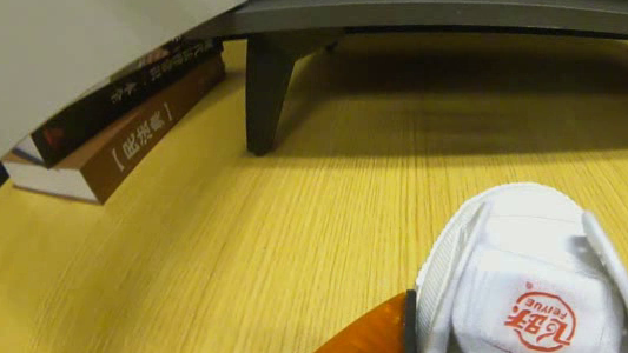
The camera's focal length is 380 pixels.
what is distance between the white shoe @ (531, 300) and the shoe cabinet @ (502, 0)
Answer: 15.7cm
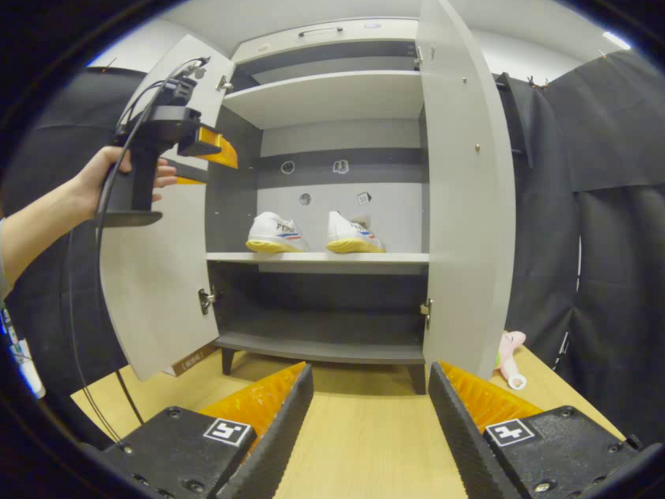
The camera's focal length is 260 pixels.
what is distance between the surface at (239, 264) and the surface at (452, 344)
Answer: 56.3cm
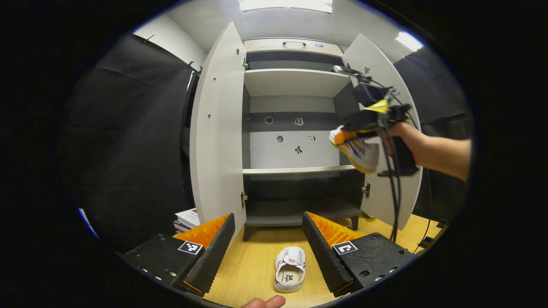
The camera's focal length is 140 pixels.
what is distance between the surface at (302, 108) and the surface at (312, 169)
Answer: 43.8cm
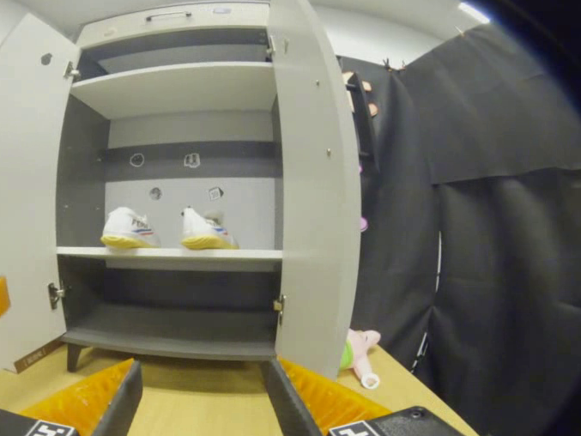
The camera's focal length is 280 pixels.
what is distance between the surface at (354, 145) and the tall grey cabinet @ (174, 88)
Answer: 53.8cm
